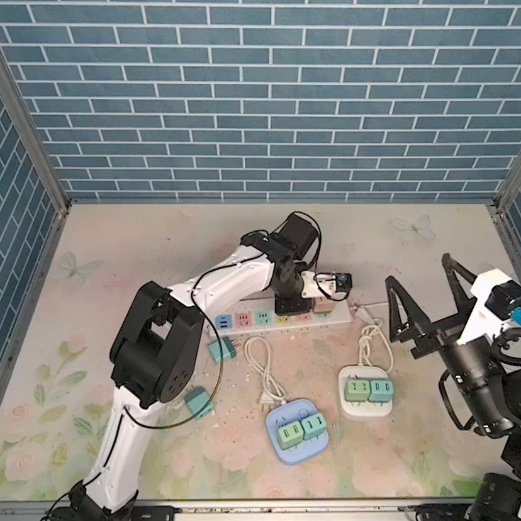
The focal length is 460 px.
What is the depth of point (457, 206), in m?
1.24
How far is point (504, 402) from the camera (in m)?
0.49
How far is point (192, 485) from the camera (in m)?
0.80
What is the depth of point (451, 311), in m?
1.02
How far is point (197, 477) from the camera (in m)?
0.81
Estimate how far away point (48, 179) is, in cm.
119.3
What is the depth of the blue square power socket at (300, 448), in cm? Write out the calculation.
Edges: (270, 451), (329, 445)
True span ≈ 10.5 cm
Apparent span = √((329 − 270)² + (451 − 445)²) = 59 px
Distance = focal length × true span / apparent span = 460 × 10.5 / 59 = 81.9 cm
